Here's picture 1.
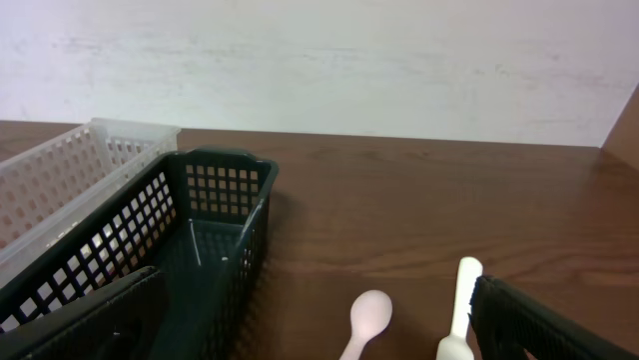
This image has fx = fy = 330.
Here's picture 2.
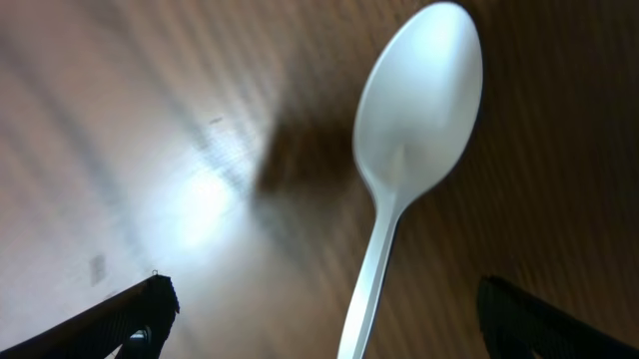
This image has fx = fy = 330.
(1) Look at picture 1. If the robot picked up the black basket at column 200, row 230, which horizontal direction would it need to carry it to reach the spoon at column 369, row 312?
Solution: right
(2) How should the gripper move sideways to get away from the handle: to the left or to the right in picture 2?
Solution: left
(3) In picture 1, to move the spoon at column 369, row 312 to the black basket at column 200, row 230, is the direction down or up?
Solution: up
